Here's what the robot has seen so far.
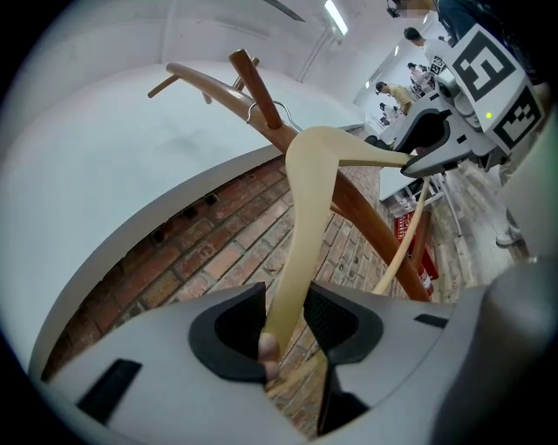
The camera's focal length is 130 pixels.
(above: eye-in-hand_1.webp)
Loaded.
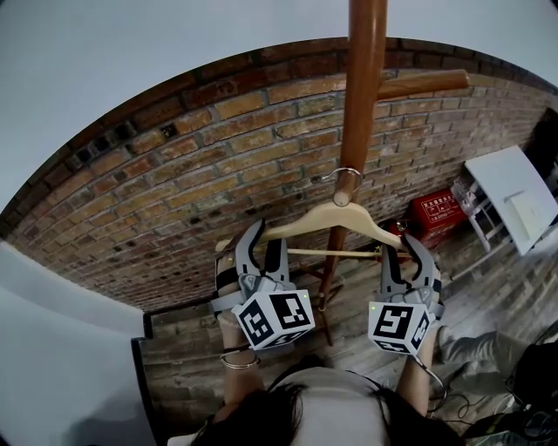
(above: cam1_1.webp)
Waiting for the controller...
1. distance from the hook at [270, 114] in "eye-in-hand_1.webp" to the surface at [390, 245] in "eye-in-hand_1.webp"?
21.0 cm
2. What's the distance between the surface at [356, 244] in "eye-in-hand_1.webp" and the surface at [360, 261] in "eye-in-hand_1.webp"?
8.1 cm
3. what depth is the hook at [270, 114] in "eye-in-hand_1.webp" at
12.1 cm
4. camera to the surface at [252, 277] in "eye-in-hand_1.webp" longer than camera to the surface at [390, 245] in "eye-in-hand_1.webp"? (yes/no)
yes
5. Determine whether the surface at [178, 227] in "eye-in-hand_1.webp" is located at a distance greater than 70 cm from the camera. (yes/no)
no
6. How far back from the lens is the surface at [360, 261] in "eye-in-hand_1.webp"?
54.5 cm
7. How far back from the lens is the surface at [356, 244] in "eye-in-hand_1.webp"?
57.9 cm
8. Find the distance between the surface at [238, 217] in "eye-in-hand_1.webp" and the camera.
40.9 cm
